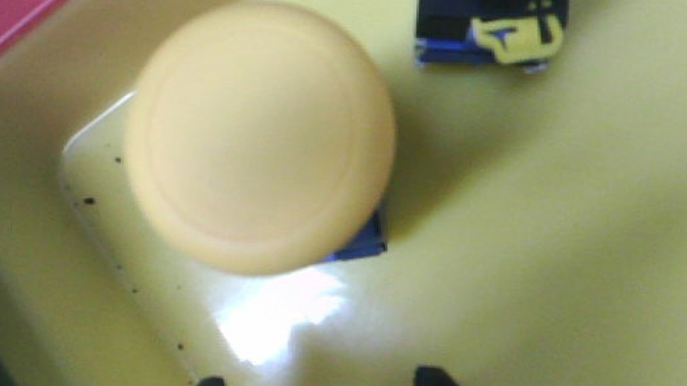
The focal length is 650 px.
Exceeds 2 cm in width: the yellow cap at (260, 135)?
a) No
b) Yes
b

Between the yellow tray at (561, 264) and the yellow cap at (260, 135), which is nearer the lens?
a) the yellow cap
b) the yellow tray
a

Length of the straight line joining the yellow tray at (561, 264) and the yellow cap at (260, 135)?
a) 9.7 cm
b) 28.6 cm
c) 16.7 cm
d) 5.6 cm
a

